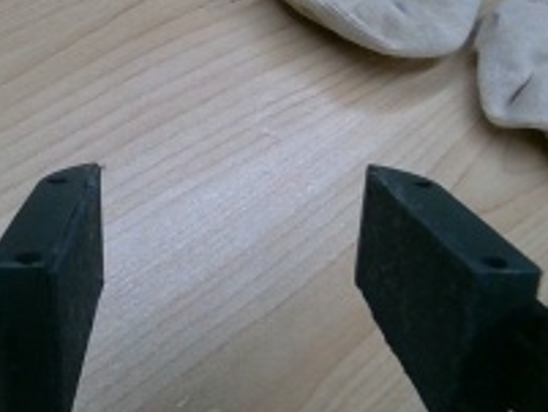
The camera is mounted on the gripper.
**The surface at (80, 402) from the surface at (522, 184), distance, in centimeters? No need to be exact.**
~14 cm

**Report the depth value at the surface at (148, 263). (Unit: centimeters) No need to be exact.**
~16 cm

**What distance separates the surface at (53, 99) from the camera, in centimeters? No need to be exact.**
~18 cm

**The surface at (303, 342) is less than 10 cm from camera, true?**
no

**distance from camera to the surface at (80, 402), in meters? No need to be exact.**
~0.14 m

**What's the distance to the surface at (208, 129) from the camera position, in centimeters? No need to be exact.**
~18 cm

